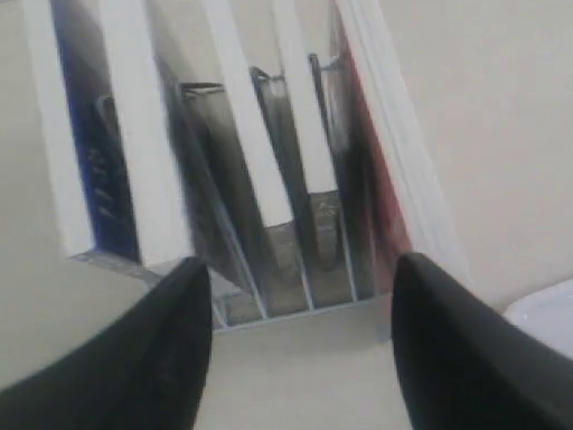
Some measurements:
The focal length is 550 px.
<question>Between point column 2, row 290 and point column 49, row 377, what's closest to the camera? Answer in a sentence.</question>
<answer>Of point column 2, row 290 and point column 49, row 377, the camera is closer to point column 49, row 377.</answer>
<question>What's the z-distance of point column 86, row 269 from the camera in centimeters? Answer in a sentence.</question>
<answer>Relative to the camera, point column 86, row 269 sits at a depth of 43.2 centimetres.</answer>
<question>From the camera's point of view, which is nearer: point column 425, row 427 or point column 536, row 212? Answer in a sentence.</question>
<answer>Of point column 536, row 212 and point column 425, row 427, the one nearer the lens is point column 425, row 427.</answer>
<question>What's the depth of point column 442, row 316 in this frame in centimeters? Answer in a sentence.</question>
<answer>Seen from the camera, point column 442, row 316 lies at a depth of 9.2 centimetres.</answer>
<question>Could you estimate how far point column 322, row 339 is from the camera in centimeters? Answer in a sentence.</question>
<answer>Along the camera's viewing axis, point column 322, row 339 is 39.7 centimetres out.</answer>
